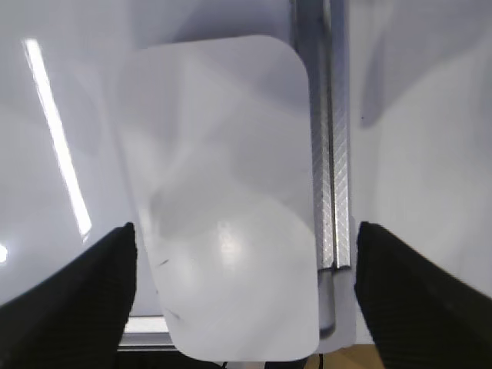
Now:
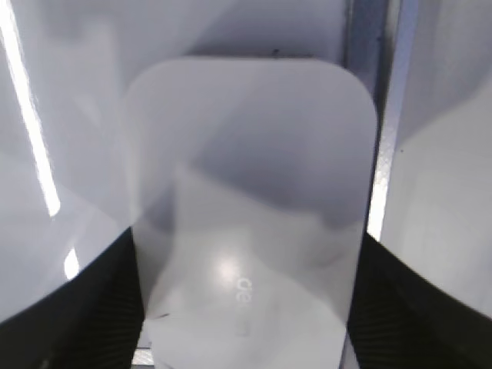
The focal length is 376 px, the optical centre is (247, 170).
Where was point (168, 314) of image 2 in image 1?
[168, 259]
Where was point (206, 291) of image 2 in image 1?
[195, 238]
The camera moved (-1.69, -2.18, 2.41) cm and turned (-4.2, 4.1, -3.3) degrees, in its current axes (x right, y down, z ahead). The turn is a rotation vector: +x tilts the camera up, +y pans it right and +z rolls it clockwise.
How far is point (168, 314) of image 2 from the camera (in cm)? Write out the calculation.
In image 1: (168, 259)
Lens distortion: small
Corrected for the turn = (168, 259) rotated by (4.2, -4.1, 3.3) degrees = (137, 226)
Parallax in y = 226 − 314 = -88 px
Pixels from centre = 226 − 170 = 56 px
Depth = (focal length × move down − pixels from centre × move ahead) ÷ parallax = (376 × (-2.18) − 56 × 2.41) ÷ (-88) = (-819.68 − 134.96) ÷ (-88) = -954.64 ÷ (-88) = 10.8 cm
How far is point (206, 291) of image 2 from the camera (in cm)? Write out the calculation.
In image 1: (195, 238)
Lens distortion: small
Corrected for the turn = (195, 238) rotated by (4.2, -4.1, 3.3) degrees = (165, 207)
Parallax in y = 207 − 291 = -84 px
Pixels from centre = 207 − 170 = 37 px
Depth = (focal length × move down − pixels from centre × move ahead) ÷ parallax = (376 × (-2.18) − 37 × 2.41) ÷ (-84) = (-819.68 − 89.17) ÷ (-84) = -908.85 ÷ (-84) = 10.8 cm
